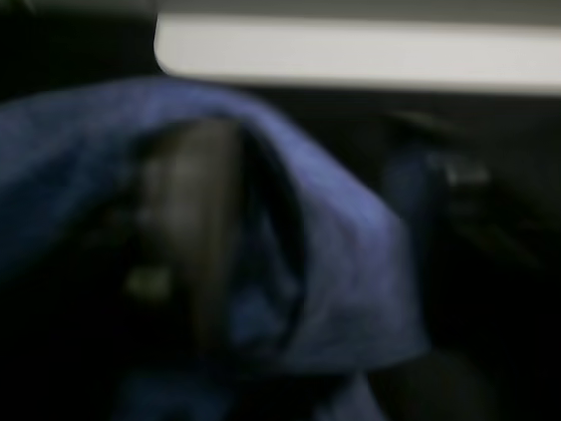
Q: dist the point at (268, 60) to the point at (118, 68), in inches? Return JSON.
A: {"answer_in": 4.2}
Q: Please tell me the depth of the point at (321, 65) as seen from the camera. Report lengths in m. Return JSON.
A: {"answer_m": 0.399}
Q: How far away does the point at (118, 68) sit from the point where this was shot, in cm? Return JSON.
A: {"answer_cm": 39.0}
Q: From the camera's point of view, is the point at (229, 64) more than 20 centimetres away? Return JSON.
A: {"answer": true}
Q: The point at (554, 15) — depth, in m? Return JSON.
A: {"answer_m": 0.395}
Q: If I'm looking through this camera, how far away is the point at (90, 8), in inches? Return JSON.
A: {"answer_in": 15.5}
